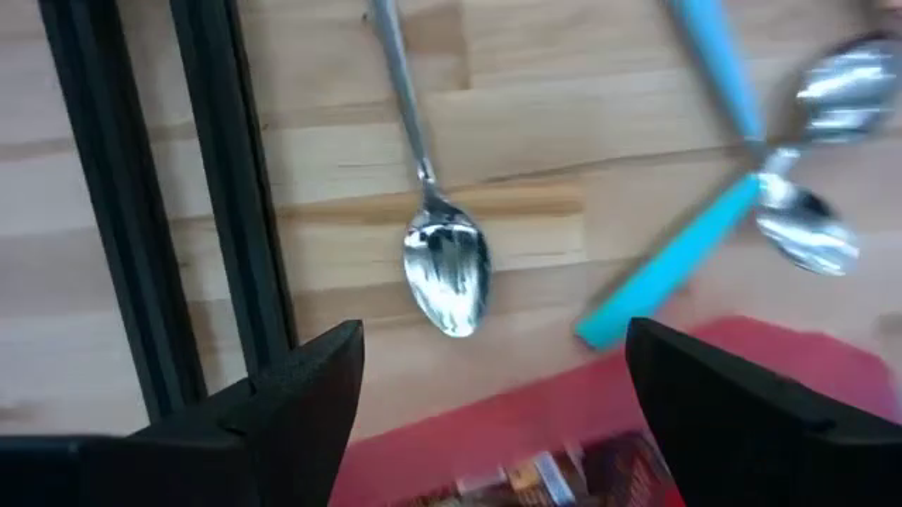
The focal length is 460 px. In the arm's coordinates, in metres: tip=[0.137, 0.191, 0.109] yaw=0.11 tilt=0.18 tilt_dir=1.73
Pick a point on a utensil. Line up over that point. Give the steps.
Utensil: pixel (446, 248)
Where the gripper would land: (480, 260)
Gap right in the image ≈ -0.015 m
Gap up in the image ≈ 0.006 m
Image right, in the arm's axes = (cos(yaw), sin(yaw)) = (cos(0.11), sin(0.11)) = (0.994, 0.110)
Image up, in the arm's axes = (-sin(yaw), cos(yaw)) = (-0.110, 0.994)
Move = gap right × image right + gap up × image up = -0.015 × (0.994, 0.110) + 0.006 × (-0.110, 0.994) = (-0.016, 0.004) m
New position = tip + move = (0.137, 0.191) + (-0.016, 0.004) = (0.121, 0.195) m
Length of the move = √((-0.016)² + 0.004²) = 0.016 m
Lined up to begin with (within 0.02 m)? 0.016 < 0.02, so yes
